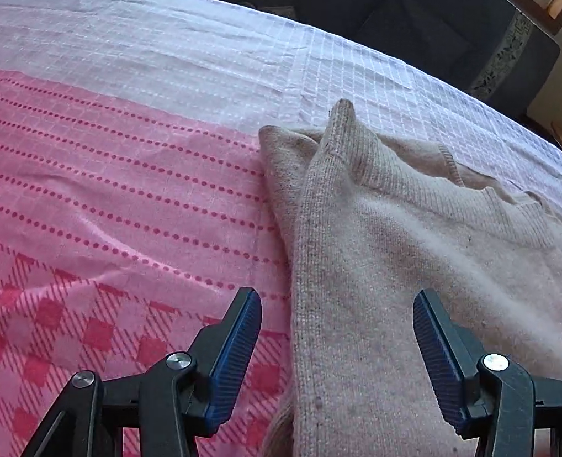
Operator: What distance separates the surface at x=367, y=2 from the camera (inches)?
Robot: ~37.2in.
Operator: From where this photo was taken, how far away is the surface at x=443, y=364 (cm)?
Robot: ~7.9cm.
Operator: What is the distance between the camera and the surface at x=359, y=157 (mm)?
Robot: ~208mm.
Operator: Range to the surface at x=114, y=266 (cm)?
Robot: ~15.0cm.
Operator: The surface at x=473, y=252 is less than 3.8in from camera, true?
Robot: No.
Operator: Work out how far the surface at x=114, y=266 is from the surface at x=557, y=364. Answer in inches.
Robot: ~10.5in.
